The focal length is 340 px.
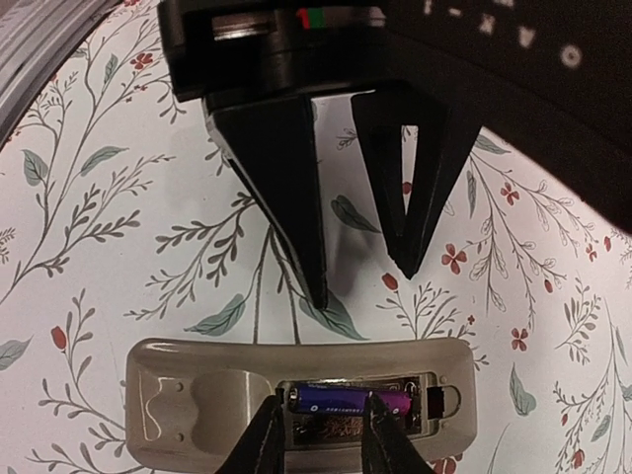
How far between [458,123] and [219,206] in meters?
0.103

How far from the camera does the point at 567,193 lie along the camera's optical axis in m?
0.185

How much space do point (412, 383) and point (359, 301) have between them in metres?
0.042

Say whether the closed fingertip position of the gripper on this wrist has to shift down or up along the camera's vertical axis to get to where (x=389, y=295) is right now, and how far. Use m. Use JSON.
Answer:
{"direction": "up", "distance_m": 0.026}

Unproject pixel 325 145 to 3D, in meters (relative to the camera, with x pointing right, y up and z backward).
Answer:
(0.004, 0.045, -0.166)

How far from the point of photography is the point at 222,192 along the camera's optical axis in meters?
0.148

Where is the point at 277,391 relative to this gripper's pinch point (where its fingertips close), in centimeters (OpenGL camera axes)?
(-1.4, 0.2, -0.6)

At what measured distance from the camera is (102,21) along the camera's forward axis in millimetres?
189

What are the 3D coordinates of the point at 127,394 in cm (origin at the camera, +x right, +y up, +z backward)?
(-6.5, -5.5, -9.4)

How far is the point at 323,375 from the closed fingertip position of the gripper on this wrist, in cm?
1.3

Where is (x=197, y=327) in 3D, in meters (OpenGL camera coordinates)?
(-0.047, -0.037, -0.124)

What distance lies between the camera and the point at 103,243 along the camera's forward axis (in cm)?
13.0

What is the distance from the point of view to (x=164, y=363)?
98 millimetres

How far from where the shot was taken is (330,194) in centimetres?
15.5

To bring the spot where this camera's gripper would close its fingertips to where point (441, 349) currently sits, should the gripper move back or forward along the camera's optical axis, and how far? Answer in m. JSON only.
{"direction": "forward", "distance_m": 0.023}

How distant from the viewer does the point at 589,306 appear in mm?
155

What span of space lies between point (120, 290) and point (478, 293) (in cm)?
16.1

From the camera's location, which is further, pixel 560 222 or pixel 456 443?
pixel 560 222

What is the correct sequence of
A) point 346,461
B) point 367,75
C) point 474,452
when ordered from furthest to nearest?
point 474,452
point 346,461
point 367,75

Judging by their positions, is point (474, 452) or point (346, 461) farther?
point (474, 452)

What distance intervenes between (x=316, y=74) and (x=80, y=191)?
0.135 meters

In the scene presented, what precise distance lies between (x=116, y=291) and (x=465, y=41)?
0.475 ft

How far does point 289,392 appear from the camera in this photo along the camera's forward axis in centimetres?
10.0

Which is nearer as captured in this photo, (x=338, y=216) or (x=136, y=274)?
(x=136, y=274)

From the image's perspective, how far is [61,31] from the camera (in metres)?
0.181

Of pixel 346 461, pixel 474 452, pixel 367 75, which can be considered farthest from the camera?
pixel 474 452

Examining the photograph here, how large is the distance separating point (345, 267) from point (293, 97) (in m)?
0.086
